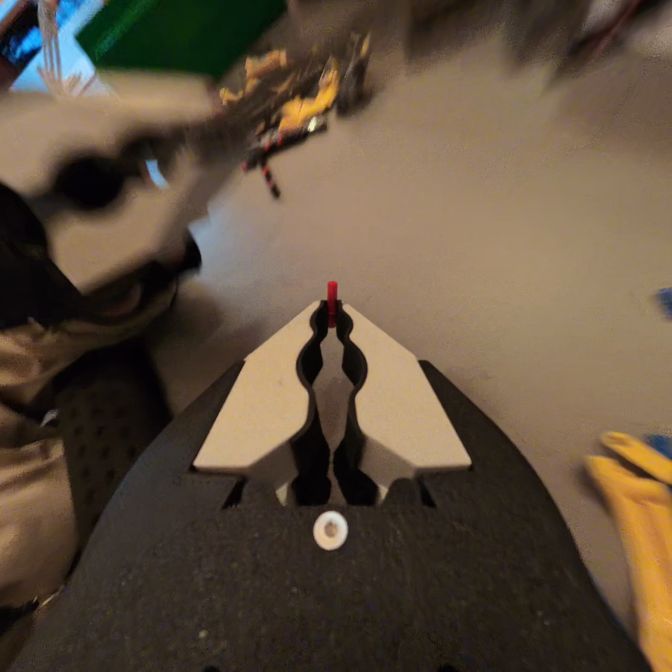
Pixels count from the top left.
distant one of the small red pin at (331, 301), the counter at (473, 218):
counter
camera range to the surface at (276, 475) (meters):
0.068
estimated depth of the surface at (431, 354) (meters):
0.176
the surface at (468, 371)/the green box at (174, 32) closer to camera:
surface at (468, 371)
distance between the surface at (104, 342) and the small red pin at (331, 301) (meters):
0.250
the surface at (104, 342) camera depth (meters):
0.264
